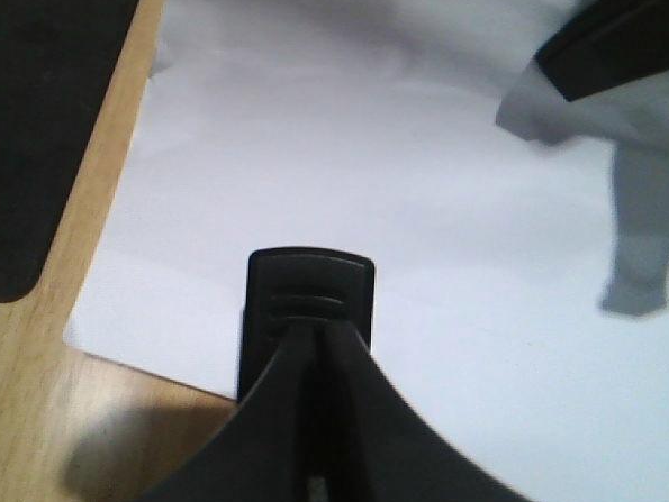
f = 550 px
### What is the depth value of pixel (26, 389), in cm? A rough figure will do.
21 centimetres

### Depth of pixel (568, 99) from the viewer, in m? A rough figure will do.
0.17 metres

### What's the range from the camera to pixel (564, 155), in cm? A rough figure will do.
25 centimetres

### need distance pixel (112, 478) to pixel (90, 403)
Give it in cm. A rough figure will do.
3 centimetres

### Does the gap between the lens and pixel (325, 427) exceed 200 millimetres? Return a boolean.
false

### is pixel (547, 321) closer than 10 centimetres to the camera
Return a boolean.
false

